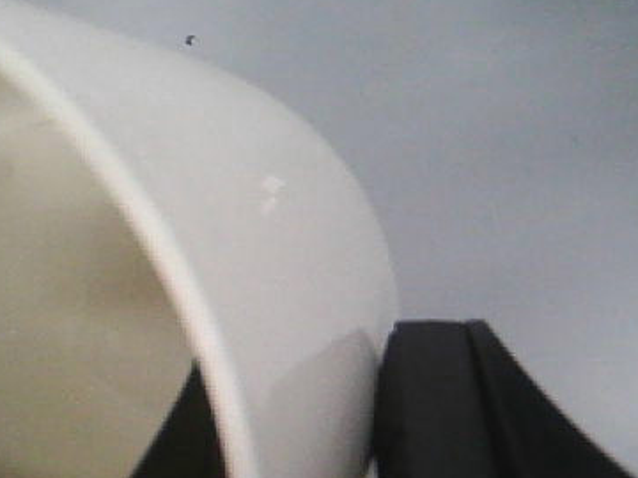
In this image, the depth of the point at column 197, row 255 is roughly 8 centimetres.
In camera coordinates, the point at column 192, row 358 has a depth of 16 centimetres.
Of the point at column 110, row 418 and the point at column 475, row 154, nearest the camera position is the point at column 110, row 418.
